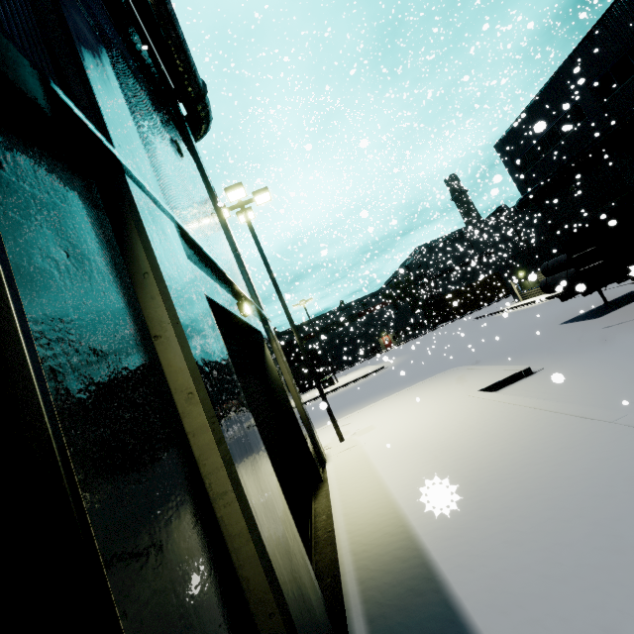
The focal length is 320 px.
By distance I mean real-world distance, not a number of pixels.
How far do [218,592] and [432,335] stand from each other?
4931cm

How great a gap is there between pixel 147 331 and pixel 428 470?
624cm

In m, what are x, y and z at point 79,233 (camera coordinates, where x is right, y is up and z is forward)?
(-1.43, 0.51, 1.92)

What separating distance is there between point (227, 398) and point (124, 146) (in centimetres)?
240

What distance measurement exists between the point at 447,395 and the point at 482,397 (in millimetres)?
1983

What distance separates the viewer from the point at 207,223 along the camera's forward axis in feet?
25.2

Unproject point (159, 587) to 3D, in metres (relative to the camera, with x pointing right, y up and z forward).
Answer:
(-0.67, -1.16, 1.36)

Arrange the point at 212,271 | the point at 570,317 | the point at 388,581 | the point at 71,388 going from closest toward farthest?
the point at 71,388
the point at 388,581
the point at 212,271
the point at 570,317

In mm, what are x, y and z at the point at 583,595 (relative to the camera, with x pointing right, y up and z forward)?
(2408, -2515, 2859)

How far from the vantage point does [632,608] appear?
8.56ft

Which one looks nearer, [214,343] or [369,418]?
[214,343]

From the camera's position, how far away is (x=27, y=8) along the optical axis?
8.38 feet

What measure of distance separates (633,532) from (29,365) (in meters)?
5.20

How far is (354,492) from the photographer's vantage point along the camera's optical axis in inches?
272

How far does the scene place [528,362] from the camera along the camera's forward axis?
11.9m

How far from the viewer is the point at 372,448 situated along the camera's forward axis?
9172mm

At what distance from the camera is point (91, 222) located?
2.11 meters

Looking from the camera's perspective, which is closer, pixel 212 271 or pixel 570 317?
pixel 212 271

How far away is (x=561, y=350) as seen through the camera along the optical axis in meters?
11.6

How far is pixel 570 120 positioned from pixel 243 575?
32881mm

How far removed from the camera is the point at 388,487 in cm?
643

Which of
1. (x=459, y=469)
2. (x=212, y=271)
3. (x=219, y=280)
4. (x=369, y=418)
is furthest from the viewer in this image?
(x=369, y=418)

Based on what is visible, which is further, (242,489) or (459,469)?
(459,469)
